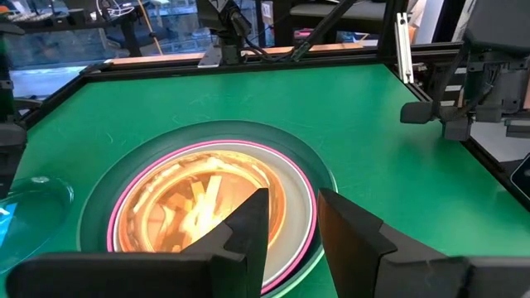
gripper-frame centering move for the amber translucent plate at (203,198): Left 0.079 meters, down 0.088 meters
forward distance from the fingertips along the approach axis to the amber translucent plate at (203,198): 0.154 meters
